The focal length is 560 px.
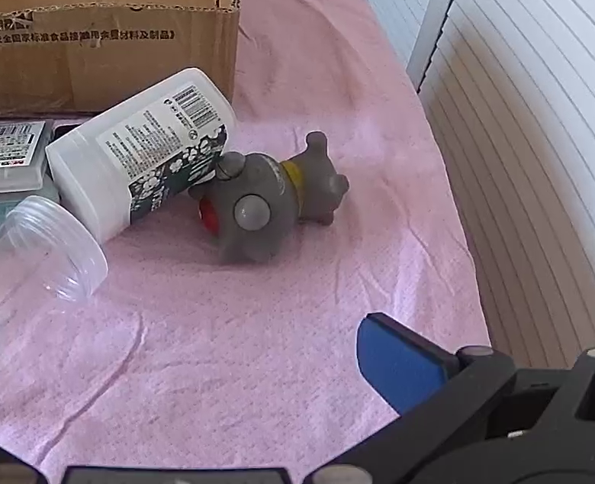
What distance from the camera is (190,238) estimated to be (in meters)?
0.288

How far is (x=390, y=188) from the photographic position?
1.086 feet

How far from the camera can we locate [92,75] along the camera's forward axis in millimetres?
300

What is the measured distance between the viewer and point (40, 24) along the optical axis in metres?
0.266

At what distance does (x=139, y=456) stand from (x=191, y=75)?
0.564 ft

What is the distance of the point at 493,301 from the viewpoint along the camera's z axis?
2.023ft

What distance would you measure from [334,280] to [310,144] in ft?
0.231

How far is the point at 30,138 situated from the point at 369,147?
0.202 m

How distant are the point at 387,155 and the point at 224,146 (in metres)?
0.121

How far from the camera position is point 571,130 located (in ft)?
1.560

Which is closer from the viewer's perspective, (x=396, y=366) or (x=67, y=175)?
(x=396, y=366)

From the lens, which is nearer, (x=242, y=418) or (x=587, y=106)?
(x=242, y=418)

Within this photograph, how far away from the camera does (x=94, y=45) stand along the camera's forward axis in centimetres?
28.4

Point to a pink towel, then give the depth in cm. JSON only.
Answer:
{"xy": [196, 346], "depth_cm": 25.3}

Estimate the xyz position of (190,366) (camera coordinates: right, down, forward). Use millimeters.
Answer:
(-46, 56, 247)

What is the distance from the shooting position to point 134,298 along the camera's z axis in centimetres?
26.1

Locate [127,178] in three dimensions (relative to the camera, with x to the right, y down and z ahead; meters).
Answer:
(-0.071, -0.027, 0.230)

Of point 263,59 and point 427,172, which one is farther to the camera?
point 263,59
